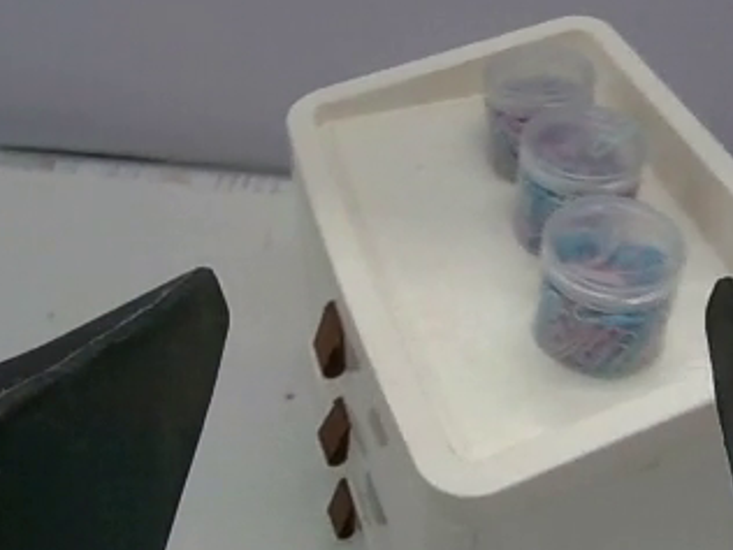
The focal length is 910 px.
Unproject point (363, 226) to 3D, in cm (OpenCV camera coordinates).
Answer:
(-0.1, -2.4, 45.3)

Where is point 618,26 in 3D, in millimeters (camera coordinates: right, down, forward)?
(204, -201, 706)

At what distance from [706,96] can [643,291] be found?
1.485ft

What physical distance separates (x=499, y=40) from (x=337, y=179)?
14.1 cm

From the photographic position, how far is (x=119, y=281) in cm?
77.2

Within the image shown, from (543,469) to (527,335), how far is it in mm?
78

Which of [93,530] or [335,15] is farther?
[335,15]

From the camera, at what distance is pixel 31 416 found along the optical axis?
97 mm

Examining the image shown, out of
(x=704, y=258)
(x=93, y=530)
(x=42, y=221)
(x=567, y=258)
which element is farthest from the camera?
(x=42, y=221)

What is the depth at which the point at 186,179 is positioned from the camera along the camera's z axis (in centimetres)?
86.1

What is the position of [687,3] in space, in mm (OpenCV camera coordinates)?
(253, -214, 678)

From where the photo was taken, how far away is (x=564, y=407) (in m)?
0.37

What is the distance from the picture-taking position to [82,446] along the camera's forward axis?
0.11 metres

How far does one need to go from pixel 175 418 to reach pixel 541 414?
0.26 metres

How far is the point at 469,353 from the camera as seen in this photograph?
39.4 cm

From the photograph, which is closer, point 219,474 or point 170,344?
point 170,344

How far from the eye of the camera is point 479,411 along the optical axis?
373 millimetres

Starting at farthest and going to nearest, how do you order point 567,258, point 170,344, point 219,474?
1. point 219,474
2. point 567,258
3. point 170,344

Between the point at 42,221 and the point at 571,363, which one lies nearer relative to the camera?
the point at 571,363

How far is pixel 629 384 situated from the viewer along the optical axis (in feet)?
1.23

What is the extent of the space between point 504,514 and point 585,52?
283 mm

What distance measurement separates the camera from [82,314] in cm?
74.9

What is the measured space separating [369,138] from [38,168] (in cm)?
48.3
